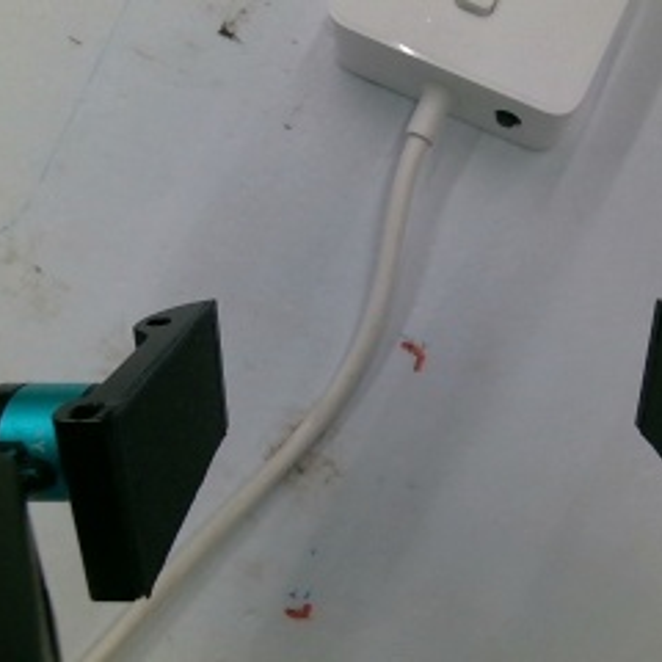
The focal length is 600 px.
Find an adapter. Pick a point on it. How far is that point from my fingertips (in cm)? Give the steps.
Where the fingertips would meet: pixel (431, 370), depth ≈ 11.4 cm
Adapter: pixel (511, 51), depth ≈ 18.3 cm
Forward = object depth − fingertip depth = 18.3 − 11.4 = 6.9 cm
Right of the fingertips ≈ 3.0 cm
Down from the fingertips ≈ -9.3 cm
Straight-line distance = √(forward² + right² + down²) = √(6.9² + 3.0² + (-9.3)²) = 12.0 cm
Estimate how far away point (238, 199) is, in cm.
21.4
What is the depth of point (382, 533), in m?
0.205
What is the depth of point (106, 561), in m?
0.074
